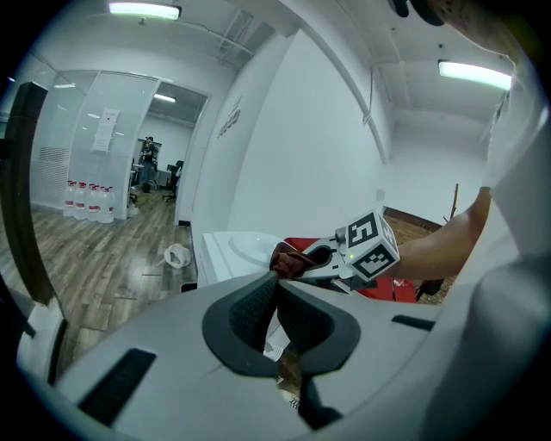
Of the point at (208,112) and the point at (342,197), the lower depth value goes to the point at (342,197).
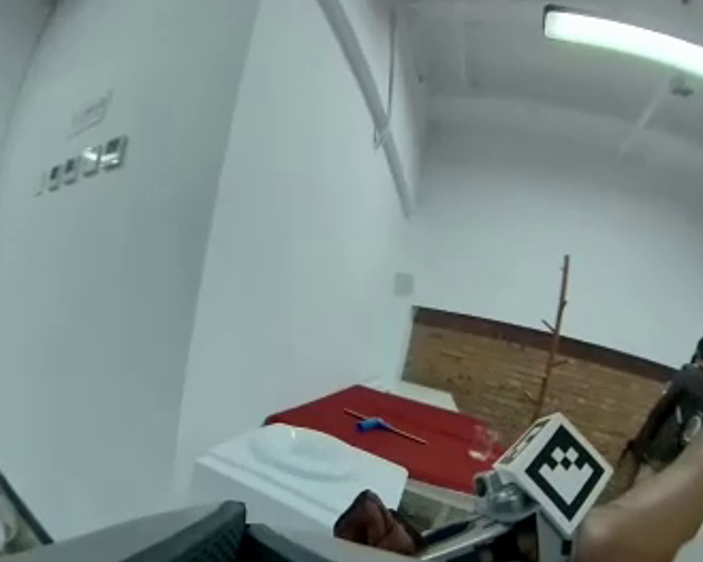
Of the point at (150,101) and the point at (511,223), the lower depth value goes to the point at (150,101).
